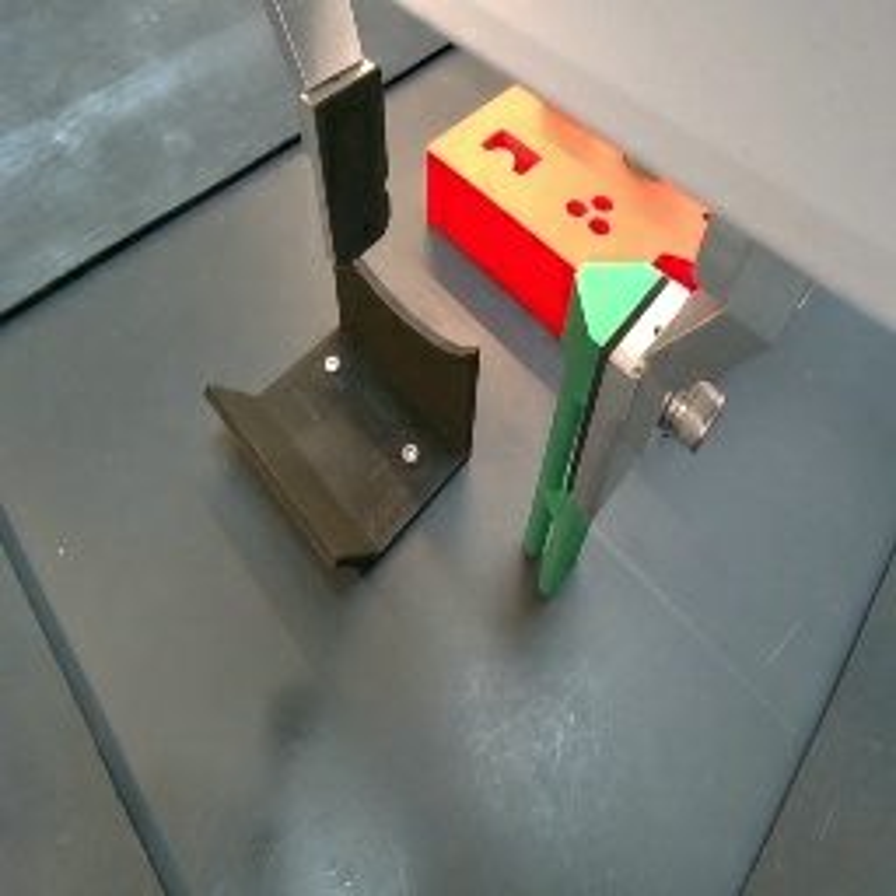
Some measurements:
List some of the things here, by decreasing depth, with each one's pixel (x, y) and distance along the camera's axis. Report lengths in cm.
1. red orange block: [530, 194], 38.1 cm
2. black plastic holder: [376, 421], 34.4 cm

